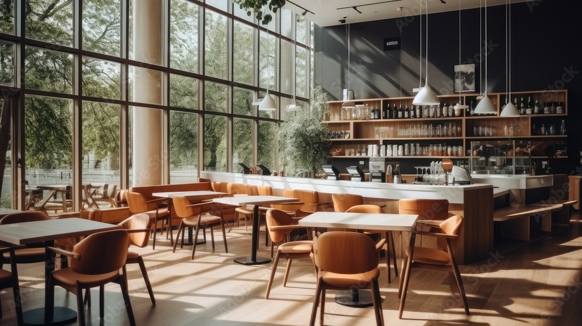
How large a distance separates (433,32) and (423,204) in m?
7.51

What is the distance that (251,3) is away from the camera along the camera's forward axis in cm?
441

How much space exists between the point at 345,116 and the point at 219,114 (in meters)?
3.89

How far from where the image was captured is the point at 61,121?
7.14m

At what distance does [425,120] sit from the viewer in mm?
11432

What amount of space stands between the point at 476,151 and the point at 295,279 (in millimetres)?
4814

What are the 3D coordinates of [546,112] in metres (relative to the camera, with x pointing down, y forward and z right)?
(-1.14, 10.18, 5.75)

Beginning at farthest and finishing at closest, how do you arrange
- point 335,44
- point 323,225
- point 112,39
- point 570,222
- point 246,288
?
point 335,44
point 570,222
point 112,39
point 246,288
point 323,225

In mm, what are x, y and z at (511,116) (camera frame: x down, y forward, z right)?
(-983, 9579, 4666)

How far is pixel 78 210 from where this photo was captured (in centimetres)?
733

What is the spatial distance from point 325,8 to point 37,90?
285 inches

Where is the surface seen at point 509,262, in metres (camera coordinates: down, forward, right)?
(1.34, 6.09, 2.95)

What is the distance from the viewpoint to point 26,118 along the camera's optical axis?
666 centimetres

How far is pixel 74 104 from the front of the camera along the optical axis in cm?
729

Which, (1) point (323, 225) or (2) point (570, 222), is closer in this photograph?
(1) point (323, 225)

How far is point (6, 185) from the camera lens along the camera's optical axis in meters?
6.42

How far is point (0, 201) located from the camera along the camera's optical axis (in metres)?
6.35

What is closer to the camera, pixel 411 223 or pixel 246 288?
pixel 411 223

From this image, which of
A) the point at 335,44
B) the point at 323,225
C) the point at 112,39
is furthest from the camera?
the point at 335,44

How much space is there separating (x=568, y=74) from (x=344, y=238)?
31.6 ft

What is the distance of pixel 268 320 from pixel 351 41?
10269 millimetres

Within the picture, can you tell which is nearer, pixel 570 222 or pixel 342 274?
pixel 342 274

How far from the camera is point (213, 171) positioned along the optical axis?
10.1 m
